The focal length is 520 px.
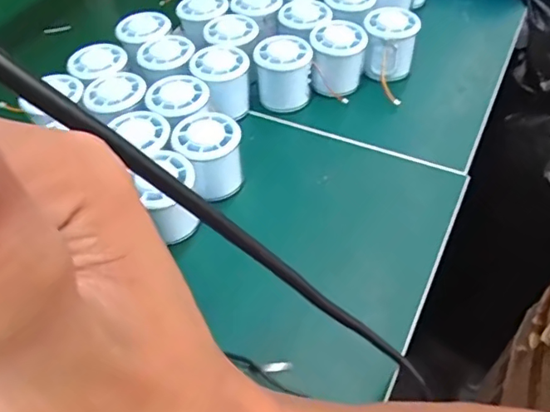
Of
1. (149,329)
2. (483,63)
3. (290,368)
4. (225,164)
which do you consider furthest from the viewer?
(483,63)

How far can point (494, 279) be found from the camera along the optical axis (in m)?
0.909

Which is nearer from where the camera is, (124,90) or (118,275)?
(118,275)

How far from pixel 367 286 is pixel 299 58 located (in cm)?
23.3

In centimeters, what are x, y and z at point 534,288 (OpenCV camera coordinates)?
(43.9, 14.0, 88.2)

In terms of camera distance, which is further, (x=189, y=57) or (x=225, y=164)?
(x=189, y=57)

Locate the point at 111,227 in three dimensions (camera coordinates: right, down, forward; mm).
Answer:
(-36, 5, 114)

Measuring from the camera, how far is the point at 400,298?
39.1 centimetres

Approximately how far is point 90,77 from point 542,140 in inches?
21.64

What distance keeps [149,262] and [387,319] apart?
290 millimetres

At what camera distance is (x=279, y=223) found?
447 millimetres

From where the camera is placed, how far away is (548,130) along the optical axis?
66.7 cm

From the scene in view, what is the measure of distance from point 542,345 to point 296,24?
1.496 ft

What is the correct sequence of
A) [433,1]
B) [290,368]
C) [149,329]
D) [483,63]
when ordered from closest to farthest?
[149,329] → [290,368] → [483,63] → [433,1]

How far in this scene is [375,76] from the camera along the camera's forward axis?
1.827 feet

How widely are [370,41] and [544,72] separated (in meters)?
0.286

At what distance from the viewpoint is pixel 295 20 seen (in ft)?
1.789

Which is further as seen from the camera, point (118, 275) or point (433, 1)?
point (433, 1)

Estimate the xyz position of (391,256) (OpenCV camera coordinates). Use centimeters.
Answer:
(9.4, 4.0, 42.0)

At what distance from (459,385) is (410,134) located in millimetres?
698

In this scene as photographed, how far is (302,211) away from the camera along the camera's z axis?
0.453 m

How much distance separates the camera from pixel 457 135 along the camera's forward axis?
1.736ft

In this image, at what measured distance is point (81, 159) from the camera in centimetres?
11.4
